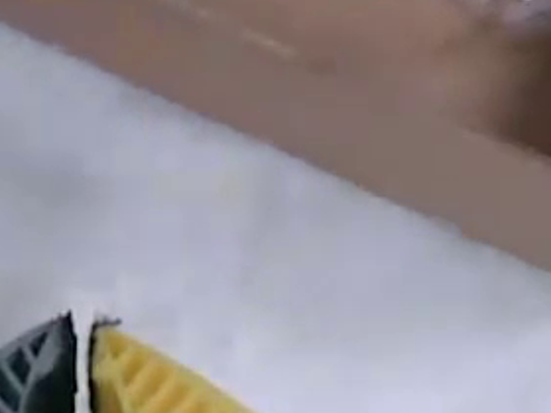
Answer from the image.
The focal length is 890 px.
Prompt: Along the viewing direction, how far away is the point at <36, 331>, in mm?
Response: about 124 mm

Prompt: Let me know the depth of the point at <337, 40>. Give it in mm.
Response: about 176 mm

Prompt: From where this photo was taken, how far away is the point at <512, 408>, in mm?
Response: about 169 mm

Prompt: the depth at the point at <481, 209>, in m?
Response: about 0.152 m

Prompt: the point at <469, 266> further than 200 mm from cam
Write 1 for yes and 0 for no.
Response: 0

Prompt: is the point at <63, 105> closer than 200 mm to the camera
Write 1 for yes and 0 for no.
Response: 1

